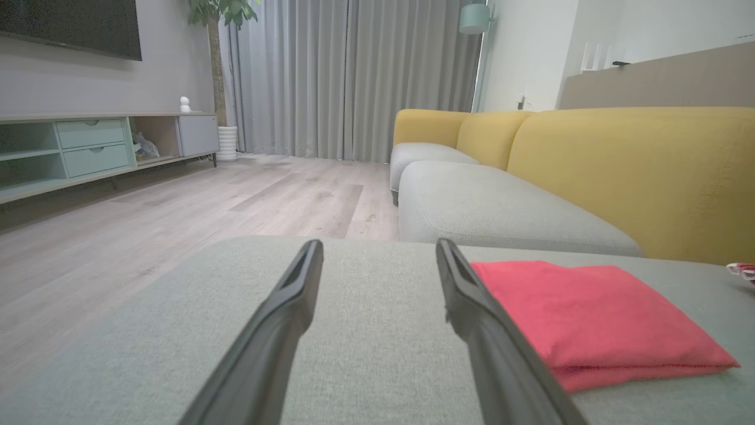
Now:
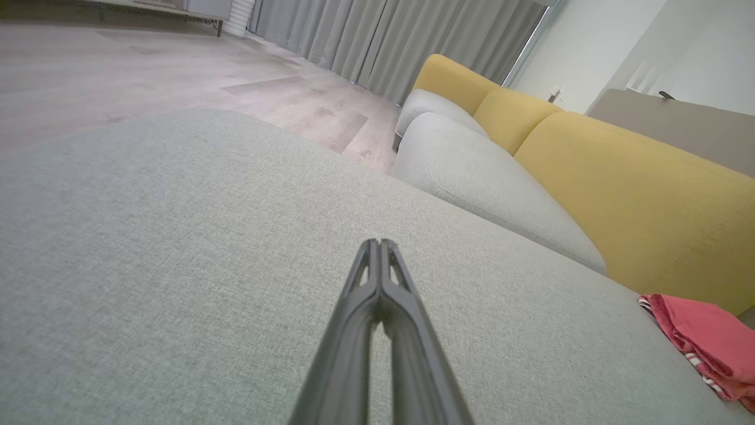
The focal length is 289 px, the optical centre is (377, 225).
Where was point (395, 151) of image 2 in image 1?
[396, 206]
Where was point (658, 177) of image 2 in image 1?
[646, 142]
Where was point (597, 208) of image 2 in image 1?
[604, 190]
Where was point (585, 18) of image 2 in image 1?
[518, 30]
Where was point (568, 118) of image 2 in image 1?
[542, 117]
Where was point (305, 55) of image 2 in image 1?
[292, 153]
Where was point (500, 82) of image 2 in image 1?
[469, 110]
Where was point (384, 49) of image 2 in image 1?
[357, 123]
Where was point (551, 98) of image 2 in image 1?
[519, 105]
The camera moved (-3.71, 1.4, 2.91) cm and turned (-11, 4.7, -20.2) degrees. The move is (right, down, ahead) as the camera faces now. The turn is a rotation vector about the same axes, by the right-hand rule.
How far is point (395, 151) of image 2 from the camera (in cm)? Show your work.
Match in image 1: (396, 206)
Lens distortion: small
Without the rotation = (396, 206) rotated by (11, -4.7, 20.2) degrees = (388, 154)
Disparity in x = 388 - 395 = -7 px, too small to triangulate
Depth ≈ 187.2 cm
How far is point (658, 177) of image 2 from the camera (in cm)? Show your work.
Match in image 1: (646, 142)
Lens distortion: too large to triangulate
Depth ≈ 75.1 cm
